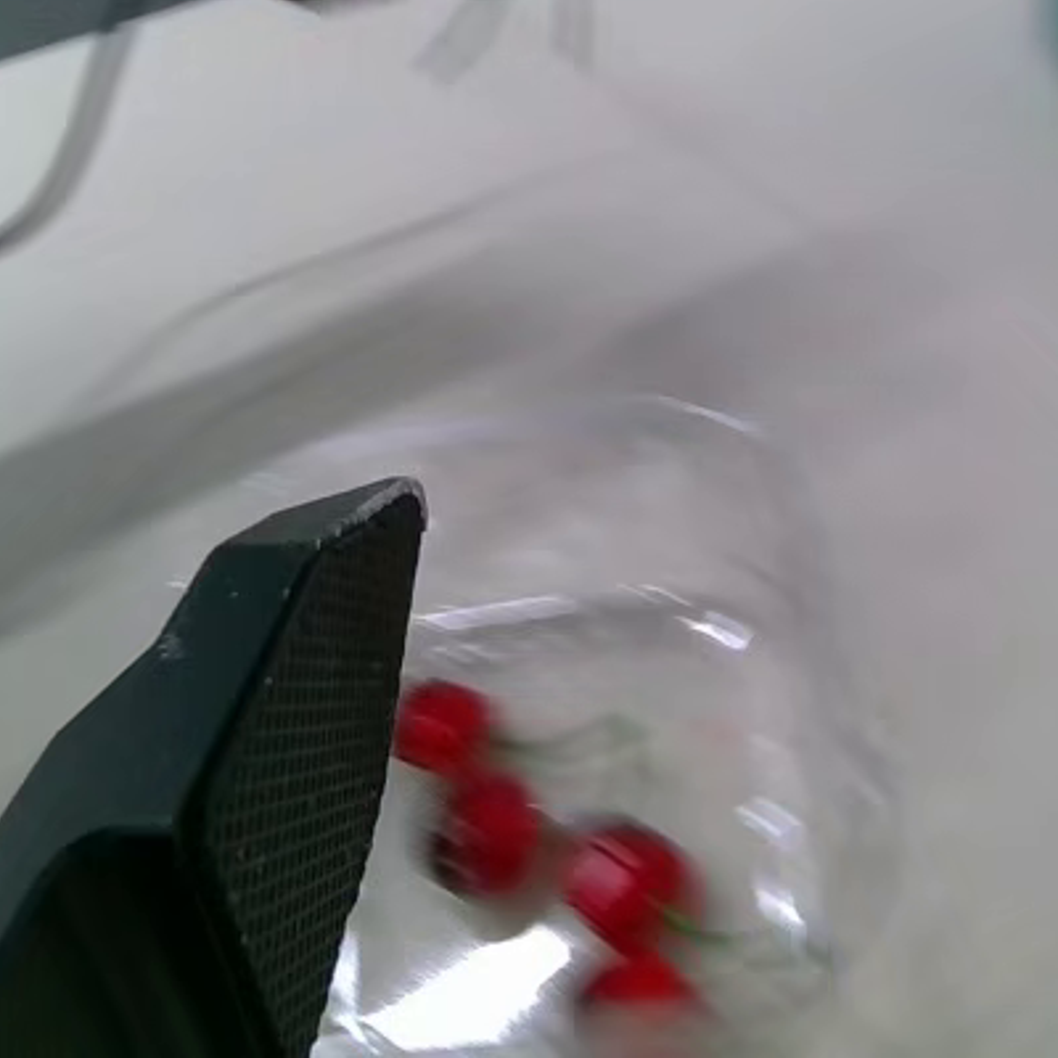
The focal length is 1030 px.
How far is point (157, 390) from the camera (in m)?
0.41
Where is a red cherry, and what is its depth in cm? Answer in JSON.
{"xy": [443, 726], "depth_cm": 26.5}
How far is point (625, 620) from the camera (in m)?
0.31
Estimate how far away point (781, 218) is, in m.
0.45
